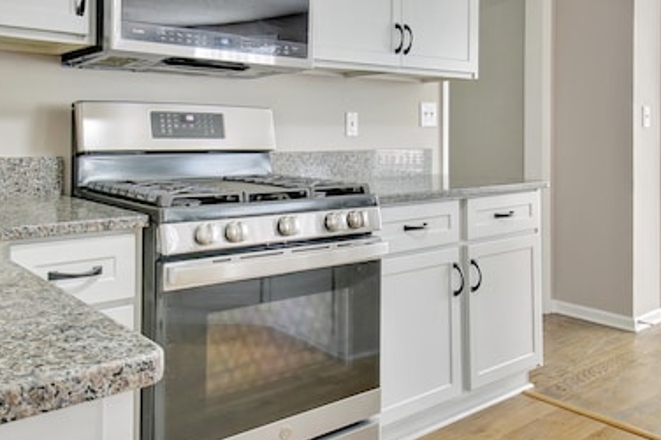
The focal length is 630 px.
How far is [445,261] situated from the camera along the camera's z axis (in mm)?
2409

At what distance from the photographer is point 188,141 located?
2.17m

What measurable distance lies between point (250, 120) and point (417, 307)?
3.02ft

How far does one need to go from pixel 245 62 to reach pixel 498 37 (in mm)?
2650

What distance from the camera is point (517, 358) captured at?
2770 millimetres

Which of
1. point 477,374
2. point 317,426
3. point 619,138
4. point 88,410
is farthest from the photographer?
point 619,138

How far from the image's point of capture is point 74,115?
1.94 metres

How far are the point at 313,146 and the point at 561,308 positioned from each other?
2.20 meters

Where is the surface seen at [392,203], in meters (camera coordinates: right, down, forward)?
(0.21, -0.06, 2.17)

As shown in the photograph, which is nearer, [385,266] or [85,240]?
[85,240]

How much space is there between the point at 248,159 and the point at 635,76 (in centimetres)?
247

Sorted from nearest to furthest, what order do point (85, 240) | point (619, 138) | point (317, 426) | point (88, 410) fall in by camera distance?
1. point (88, 410)
2. point (85, 240)
3. point (317, 426)
4. point (619, 138)

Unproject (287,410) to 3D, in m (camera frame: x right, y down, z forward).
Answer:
(-0.13, 0.54, 1.83)

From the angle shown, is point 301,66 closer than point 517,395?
Yes

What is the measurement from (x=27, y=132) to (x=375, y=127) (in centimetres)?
160

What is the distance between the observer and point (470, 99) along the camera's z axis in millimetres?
4356

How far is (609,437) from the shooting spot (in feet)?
8.21

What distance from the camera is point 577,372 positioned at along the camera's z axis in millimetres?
3150

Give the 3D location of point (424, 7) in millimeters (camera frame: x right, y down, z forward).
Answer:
(399, -909, 2663)

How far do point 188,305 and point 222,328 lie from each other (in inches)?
4.8

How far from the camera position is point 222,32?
1.95 metres

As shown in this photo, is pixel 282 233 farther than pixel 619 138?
No

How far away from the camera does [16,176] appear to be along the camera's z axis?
1879mm
